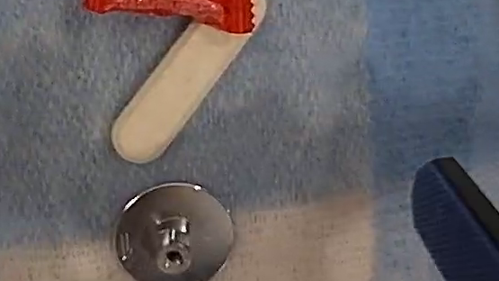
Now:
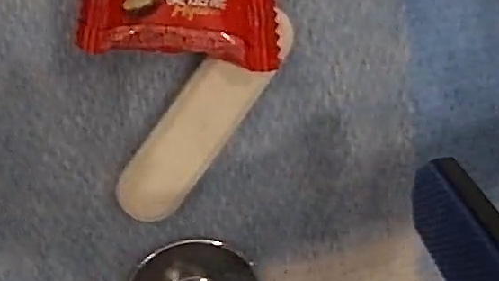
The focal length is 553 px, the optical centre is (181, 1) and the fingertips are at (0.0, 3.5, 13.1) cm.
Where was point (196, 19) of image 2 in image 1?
out of view
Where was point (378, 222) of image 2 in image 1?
[338, 176]
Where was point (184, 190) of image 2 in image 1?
[169, 137]
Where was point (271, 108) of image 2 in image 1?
[245, 69]
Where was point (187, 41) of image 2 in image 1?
[176, 5]
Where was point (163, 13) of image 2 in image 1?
out of view
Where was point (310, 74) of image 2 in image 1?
[280, 41]
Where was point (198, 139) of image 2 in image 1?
[182, 92]
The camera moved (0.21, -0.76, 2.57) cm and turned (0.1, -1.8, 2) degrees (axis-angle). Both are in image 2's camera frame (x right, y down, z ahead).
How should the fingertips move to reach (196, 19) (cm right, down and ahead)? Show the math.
In image 1: out of view, so can't triangulate
Estimated depth: about 12.7 cm
Right of the camera = (x - centre x) * depth / focal length = (196 - 181) * 12.7 / 553 = 0.3 cm
Down from the camera = (y - centre y) * depth / focal length = (19 - 1) * 12.7 / 553 = 0.4 cm
From the fingertips = (right, down, depth) - fingertips = (0.3, 0.4, 12.7) - (0.0, 3.5, 13.1) = (0.3, -3.1, -0.4) cm
Between the fingers? no
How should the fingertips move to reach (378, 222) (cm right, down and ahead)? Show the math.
In image 1: (338, 176)
Lens distortion: too large to triangulate
Estimated depth: about 14.4 cm
Right of the camera: about 5.7 cm
Down from the camera: about 6.4 cm
From the fingertips = (right, down, depth) - fingertips = (5.7, 6.4, 14.4) - (0.0, 3.5, 13.1) = (5.7, 2.9, 1.3) cm
Between the fingers? no
